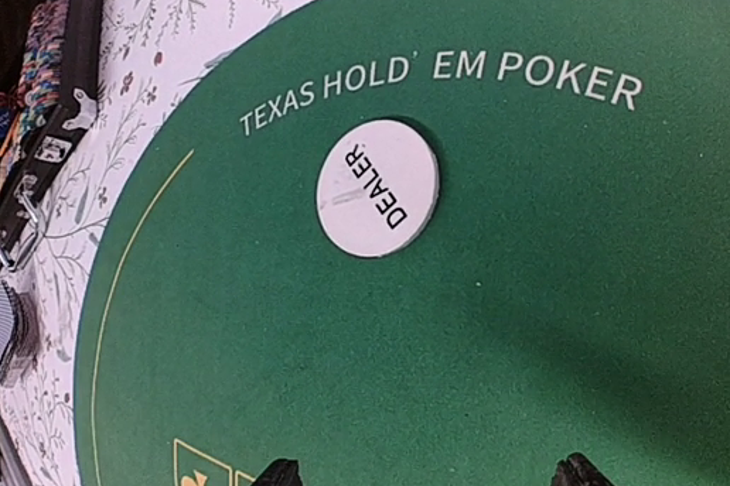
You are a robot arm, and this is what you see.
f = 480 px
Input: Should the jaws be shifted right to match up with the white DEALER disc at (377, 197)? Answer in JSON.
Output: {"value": false}
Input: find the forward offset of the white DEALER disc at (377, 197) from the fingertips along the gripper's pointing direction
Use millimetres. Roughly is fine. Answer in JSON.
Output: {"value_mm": 88}
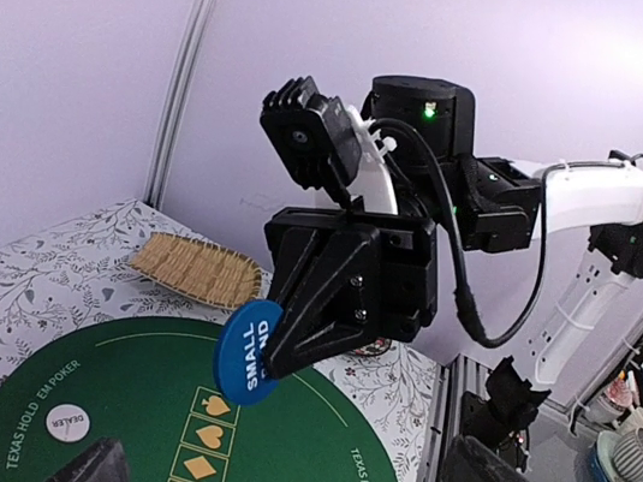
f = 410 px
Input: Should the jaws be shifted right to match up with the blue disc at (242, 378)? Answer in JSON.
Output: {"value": false}
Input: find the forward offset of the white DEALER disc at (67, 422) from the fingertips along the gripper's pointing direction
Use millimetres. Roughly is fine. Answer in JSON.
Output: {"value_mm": 193}
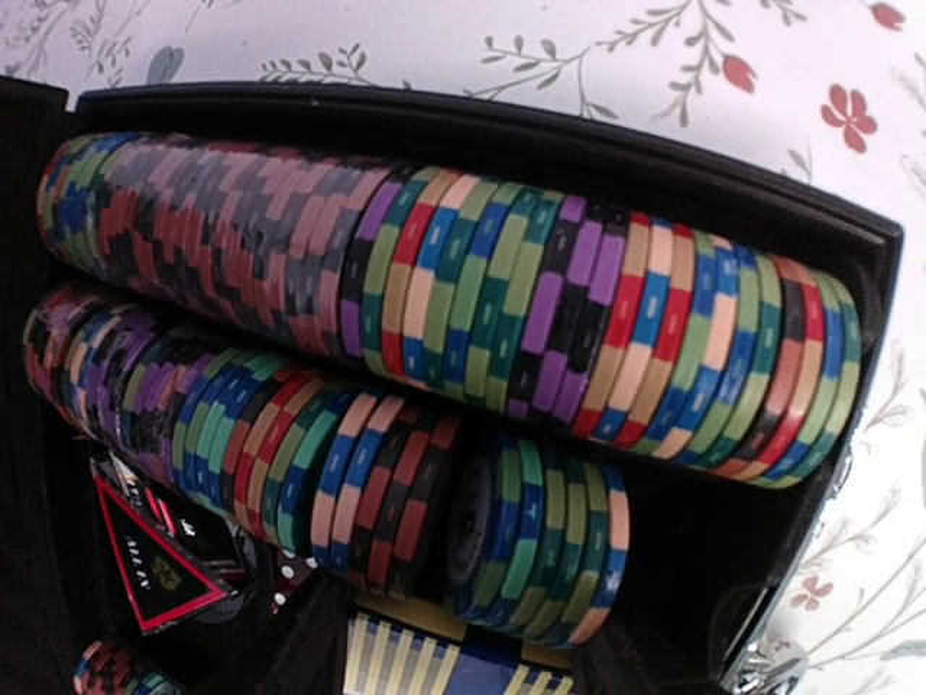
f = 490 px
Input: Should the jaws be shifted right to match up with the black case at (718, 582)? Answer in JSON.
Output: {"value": true}
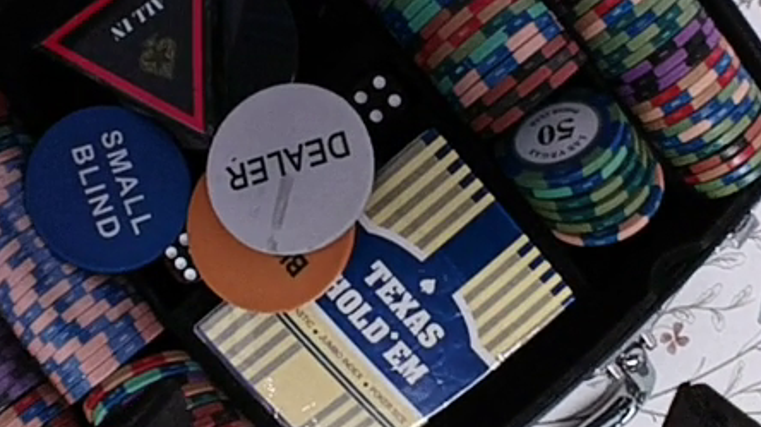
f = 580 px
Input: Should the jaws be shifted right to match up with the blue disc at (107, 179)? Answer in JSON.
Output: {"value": false}
